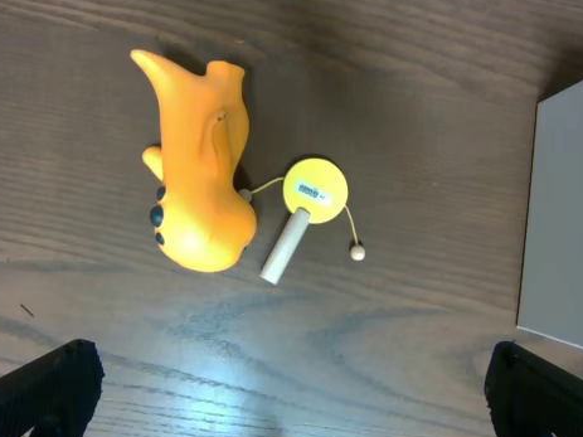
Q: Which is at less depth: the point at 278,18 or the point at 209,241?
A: the point at 209,241
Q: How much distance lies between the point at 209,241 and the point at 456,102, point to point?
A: 23.0 cm
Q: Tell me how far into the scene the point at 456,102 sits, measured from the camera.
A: 33.6 cm
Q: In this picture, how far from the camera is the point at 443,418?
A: 31.9 cm
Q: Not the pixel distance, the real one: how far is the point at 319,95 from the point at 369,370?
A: 22.1 cm
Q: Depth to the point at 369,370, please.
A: 31.7 cm
